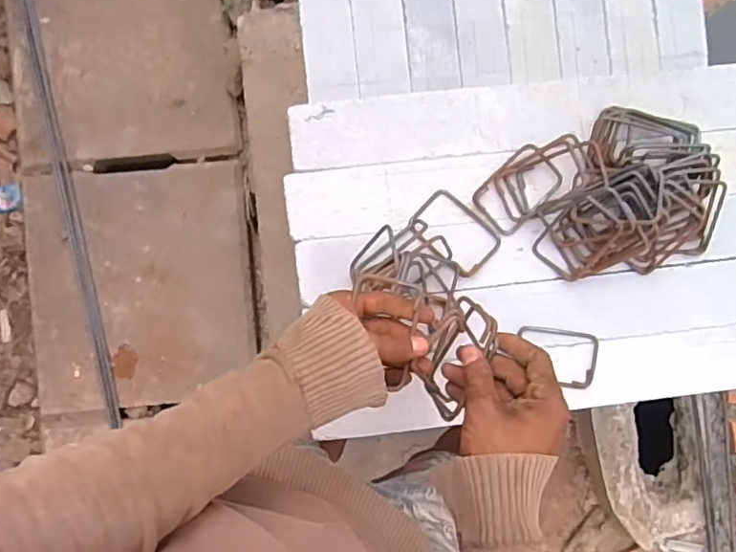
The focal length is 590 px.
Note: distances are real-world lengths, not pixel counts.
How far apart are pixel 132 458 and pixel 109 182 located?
1.26 m

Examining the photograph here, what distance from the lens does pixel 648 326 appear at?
639 millimetres

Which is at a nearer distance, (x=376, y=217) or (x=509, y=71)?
(x=376, y=217)

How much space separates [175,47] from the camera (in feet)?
4.93

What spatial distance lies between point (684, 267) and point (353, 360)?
42.7 centimetres

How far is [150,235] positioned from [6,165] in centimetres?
37.0

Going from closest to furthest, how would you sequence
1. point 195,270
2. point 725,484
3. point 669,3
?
point 669,3, point 725,484, point 195,270

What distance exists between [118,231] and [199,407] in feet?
3.97

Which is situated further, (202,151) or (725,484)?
(202,151)

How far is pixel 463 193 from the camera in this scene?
0.65 m

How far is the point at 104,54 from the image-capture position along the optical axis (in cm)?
149.9

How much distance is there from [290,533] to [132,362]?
1.18 meters

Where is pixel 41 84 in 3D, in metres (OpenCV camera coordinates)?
(-0.753, -0.450, 1.501)

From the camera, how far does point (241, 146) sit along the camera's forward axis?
1490 millimetres

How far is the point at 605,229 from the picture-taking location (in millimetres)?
624

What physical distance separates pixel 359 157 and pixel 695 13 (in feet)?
1.87

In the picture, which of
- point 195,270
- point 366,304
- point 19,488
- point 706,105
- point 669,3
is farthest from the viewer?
point 195,270

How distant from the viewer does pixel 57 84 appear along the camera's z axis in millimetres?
1490

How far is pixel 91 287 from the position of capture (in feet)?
4.93

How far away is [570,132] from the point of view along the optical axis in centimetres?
62.9

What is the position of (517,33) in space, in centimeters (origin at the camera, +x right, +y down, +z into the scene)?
(21.7, -34.8, 83.0)

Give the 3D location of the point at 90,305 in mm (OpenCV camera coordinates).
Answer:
(-645, 69, 1504)

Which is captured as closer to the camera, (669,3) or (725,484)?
(669,3)
